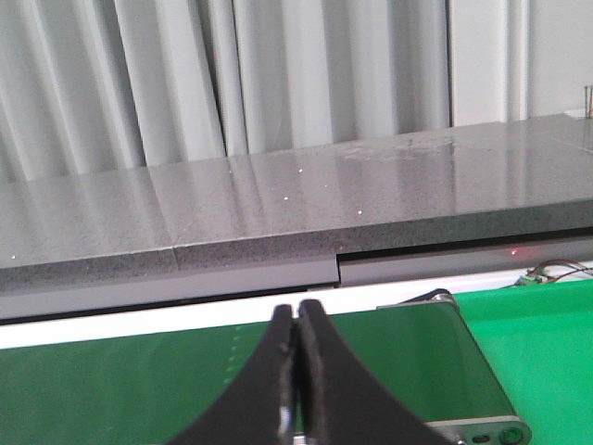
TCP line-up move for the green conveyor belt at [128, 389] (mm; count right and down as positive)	[-145, 209]
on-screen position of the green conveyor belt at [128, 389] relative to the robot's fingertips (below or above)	below
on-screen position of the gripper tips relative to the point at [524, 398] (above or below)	above
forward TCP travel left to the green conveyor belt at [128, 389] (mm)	215
